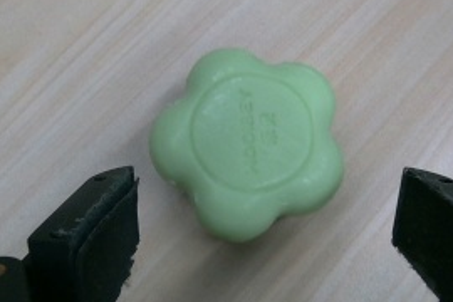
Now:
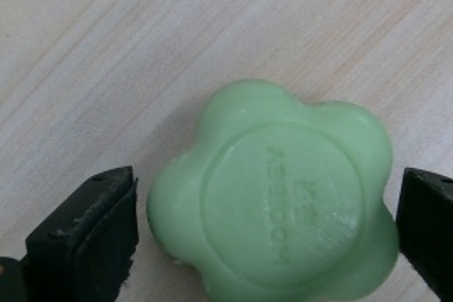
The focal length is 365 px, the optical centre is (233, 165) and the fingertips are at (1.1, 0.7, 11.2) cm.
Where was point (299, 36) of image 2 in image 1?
[268, 32]
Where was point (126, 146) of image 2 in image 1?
[132, 116]
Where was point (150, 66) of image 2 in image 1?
[151, 55]
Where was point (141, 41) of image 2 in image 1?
[145, 36]
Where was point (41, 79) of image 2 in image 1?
[65, 66]
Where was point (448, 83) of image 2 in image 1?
[386, 65]
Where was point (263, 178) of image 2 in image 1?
[237, 112]
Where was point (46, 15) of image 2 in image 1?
[70, 19]
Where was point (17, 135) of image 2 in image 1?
[43, 109]
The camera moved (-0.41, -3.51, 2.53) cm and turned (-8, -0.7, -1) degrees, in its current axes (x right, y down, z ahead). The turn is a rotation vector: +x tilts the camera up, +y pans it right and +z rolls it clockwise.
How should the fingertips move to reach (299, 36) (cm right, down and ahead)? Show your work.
Same point in image 1: (268, 32)
Lens distortion: small
Corrected for the turn = (268, 32) rotated by (8, 0.7, 1) degrees = (278, -29)
Disparity in y = -29 - 36 = -65 px
Pixels from centre = -29 - 165 = -194 px
Depth = (focal length * move down - pixels from centre * move ahead) / disparity = (365 * (-3.51) - (-194) * 2.53) / (-65) = (-1281.15 - (-490.82)) / (-65) = -790.33 / (-65) = 12.2 cm
Right of the camera = (x - centre x) * depth / focal length = (299 - 233) * 12.2 / 365 = 2.2 cm
Down from the camera = (y - centre y) * depth / focal length = (36 - 165) * 12.2 / 365 = -4.3 cm
From the fingertips = (right, down, depth) - fingertips = (2.2, -4.3, 12.2) - (1.1, 0.7, 11.2) = (1.1, -5.0, 1.0) cm
If I closed now, would that point be between the fingertips? no
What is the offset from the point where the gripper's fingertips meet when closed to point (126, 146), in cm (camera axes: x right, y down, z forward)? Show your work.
Same point in image 1: (132, 116)
Lens distortion: small
Corrected for the turn = (132, 116) rotated by (8, 0.7, 1) degrees = (135, 61)
Disparity in y = 61 - 146 = -85 px
Pixels from centre = 61 - 165 = -104 px
Depth = (focal length * move down - pixels from centre * move ahead) / disparity = (365 * (-3.51) - (-104) * 2.53) / (-85) = (-1281.15 - (-263.12)) / (-85) = -1018.03 / (-85) = 12.0 cm
Right of the camera = (x - centre x) * depth / focal length = (126 - 233) * 12.0 / 365 = -3.5 cm
Down from the camera = (y - centre y) * depth / focal length = (146 - 165) * 12.0 / 365 = -0.6 cm
From the fingertips = (right, down, depth) - fingertips = (-3.5, -0.6, 12.0) - (1.1, 0.7, 11.2) = (-4.6, -1.3, 0.8) cm
If I closed now, would that point be between the fingertips? maybe
